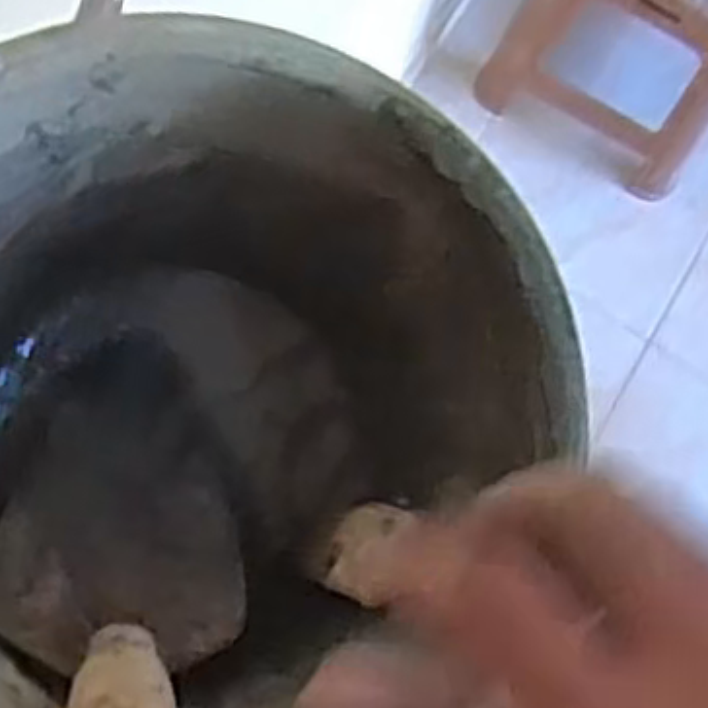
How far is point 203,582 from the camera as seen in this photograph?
1.477 ft

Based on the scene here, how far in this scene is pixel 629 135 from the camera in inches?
73.41

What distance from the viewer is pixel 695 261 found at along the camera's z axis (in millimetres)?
1948

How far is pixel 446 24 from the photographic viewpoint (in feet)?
6.304

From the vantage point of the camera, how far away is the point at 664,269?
76.32 inches

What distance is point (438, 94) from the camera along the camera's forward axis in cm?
185.2

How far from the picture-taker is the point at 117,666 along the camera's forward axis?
36.4cm

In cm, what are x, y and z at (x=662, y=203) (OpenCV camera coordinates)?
(49.0, -23.9, 194.8)

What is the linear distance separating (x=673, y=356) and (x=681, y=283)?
0.126 metres

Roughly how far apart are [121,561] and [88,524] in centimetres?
2.1

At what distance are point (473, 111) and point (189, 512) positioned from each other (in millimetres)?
1496

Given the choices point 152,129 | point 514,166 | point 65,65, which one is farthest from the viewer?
point 514,166

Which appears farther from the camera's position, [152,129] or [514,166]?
[514,166]

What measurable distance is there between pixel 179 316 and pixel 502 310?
177 millimetres

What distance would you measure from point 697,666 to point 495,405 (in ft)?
0.642

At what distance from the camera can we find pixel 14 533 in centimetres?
44.7

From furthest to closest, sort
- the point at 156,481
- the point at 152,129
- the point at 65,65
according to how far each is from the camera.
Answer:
the point at 156,481 → the point at 152,129 → the point at 65,65

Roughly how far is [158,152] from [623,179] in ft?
5.087

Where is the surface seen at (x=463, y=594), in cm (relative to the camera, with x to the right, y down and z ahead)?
(2.2, 4.9, 24.8)

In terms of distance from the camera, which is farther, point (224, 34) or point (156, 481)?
point (156, 481)

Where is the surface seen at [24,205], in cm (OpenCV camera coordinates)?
(-11.4, -5.1, 43.4)

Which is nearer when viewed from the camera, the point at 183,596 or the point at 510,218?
the point at 510,218

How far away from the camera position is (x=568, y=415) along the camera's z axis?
1.304 ft
